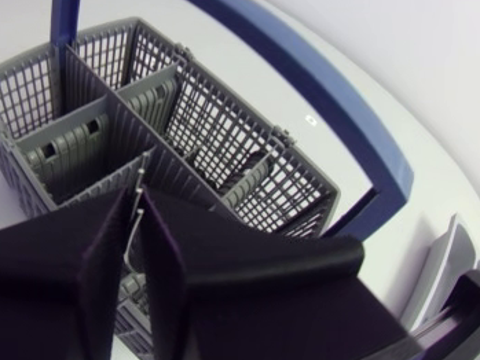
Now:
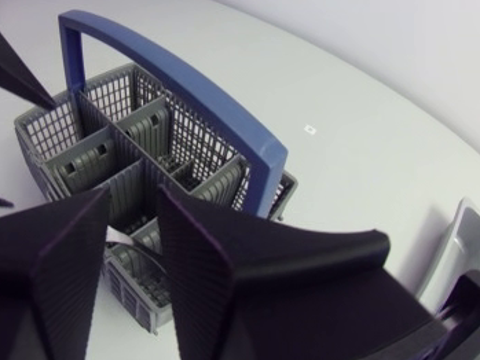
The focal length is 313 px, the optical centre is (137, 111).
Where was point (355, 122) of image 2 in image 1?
hidden
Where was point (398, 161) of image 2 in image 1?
hidden
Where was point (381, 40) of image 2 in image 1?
[381, 38]
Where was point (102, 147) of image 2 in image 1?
[93, 124]
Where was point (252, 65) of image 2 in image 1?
hidden
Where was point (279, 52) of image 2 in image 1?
hidden
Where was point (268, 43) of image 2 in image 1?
hidden
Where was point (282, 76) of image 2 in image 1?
hidden
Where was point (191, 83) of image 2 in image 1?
[303, 55]
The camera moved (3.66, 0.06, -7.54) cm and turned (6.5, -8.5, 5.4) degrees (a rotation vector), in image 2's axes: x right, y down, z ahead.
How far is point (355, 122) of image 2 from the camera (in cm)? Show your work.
Match in image 1: hidden, so can't triangulate
Depth ≈ 42.4 cm
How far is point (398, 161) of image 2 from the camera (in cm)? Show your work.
Match in image 1: hidden, so can't triangulate
Depth ≈ 35.9 cm
